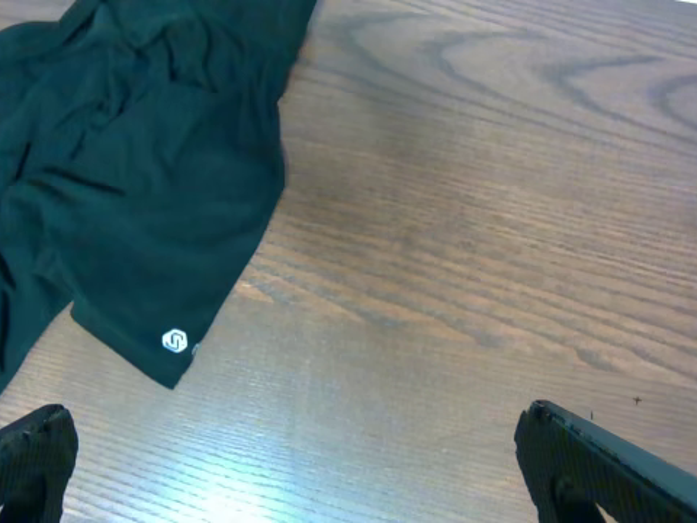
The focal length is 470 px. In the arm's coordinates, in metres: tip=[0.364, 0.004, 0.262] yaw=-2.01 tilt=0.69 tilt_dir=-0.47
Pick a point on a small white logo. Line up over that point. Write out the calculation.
Small white logo: pixel (173, 339)
Where the gripper would land: (288, 390)
Offset right in the picture ≈ -0.087 m
Offset up in the picture ≈ 0.037 m
Picture right, in the arm's axes = (cos(yaw), sin(yaw)) = (cos(-2.01), sin(-2.01)) = (-0.425, -0.905)
Picture up, in the arm's axes = (-sin(yaw), cos(yaw)) = (0.905, -0.425)
Move = offset right · picture right + offset up · picture up = -0.087 · (-0.425, -0.905) + 0.037 · (0.905, -0.425) = (0.070, 0.063) m
Goal = tip + move = (0.364, 0.004) + (0.070, 0.063) = (0.434, 0.067) m
Length of the move = √(0.070² + 0.063²) = 0.094 m
Lined up already (within 0.02 m)? 0.094 ≥ 0.02, so no
